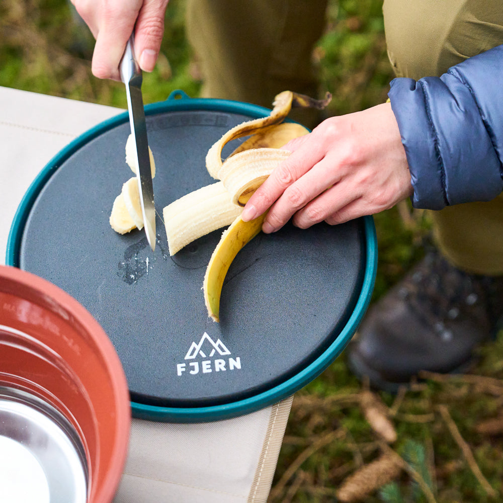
Let me know the depth of the kitchen knife at pixel 139,137.
Measured from the camera, the kitchen knife at pixel 139,137 is 472 mm away.
Measure the straight-line distance from the peeled banana at pixel 223,191 to the kitchen knife at pixel 139,137.
Going straight from the peeled banana at pixel 223,191 to the kitchen knife at pixel 139,137 covers 66 mm.
Please estimate how far the dark gray cutting board at pixel 167,290 lies from the surface at 3,297.
Straight-line distance, the dark gray cutting board at pixel 167,290 to the surface at 3,297: 123 mm.
